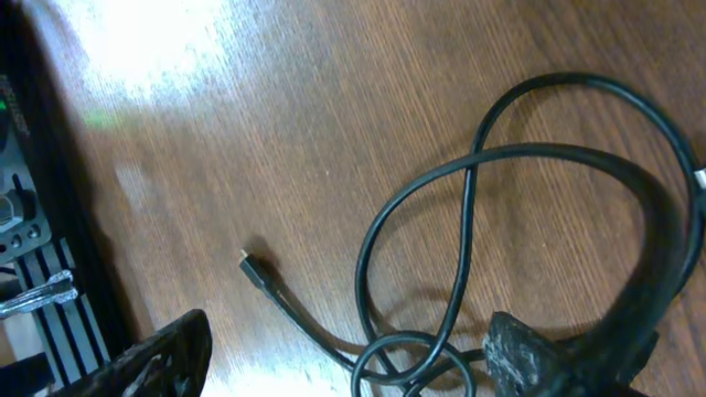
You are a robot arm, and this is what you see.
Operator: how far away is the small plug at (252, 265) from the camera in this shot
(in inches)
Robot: 8.9 in
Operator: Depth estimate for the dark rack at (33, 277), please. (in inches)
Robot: 10.3 in
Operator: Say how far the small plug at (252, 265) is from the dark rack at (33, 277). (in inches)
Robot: 7.0 in
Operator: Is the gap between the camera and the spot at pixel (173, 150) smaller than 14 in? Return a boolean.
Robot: true
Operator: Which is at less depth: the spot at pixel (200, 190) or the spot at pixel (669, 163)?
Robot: the spot at pixel (669, 163)
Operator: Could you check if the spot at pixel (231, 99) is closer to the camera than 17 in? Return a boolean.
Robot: true
